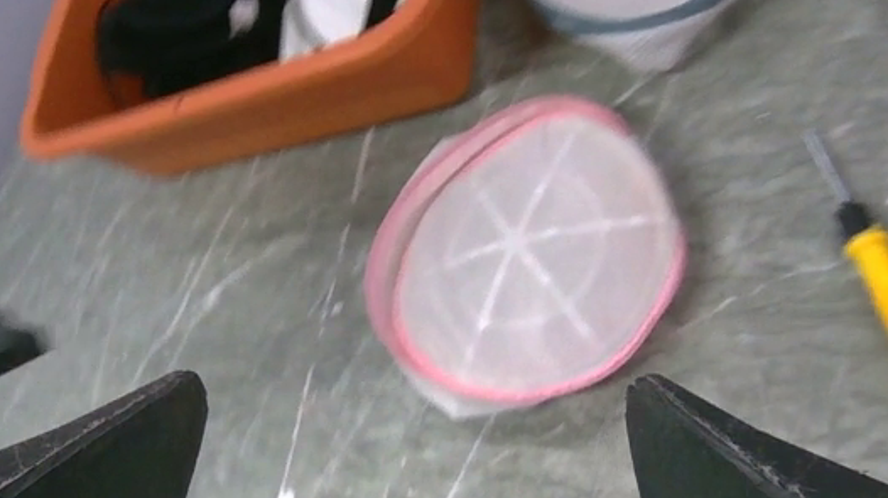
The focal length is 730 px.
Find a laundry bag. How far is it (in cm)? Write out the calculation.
Position in the image: (532, 254)
Opposite edges: (378, 337), (666, 184)
Size in pixels = sqrt((666 - 378)**2 + (337 - 184)**2) = 326 px
Actual size ~ 17.1 cm
Depth = focal length * actual size / size in pixels = 730 * 17.1 / 326 = 38.3 cm
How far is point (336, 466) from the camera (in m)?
0.440
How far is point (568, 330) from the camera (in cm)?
35.3
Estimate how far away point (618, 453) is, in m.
0.361
